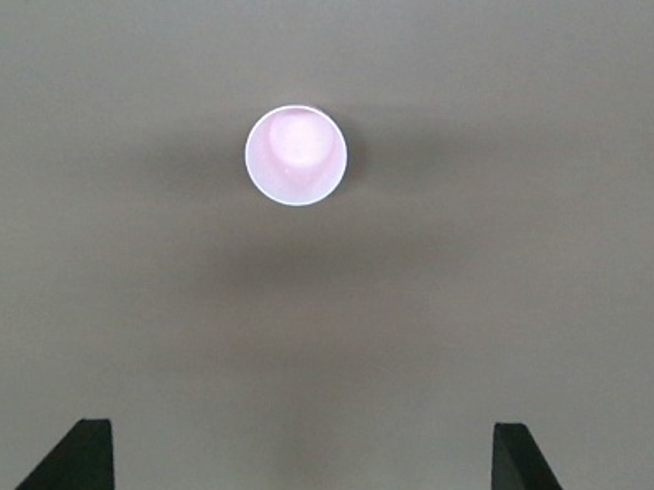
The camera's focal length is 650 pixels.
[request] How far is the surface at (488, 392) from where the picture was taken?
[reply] roughly 645 millimetres
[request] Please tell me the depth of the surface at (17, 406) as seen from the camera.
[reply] roughly 650 millimetres
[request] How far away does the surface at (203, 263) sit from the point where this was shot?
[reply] roughly 596 millimetres
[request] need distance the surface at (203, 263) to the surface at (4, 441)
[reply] roughly 283 millimetres
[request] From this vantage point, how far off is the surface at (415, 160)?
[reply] roughly 561 millimetres
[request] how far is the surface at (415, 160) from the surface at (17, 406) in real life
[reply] roughly 455 millimetres
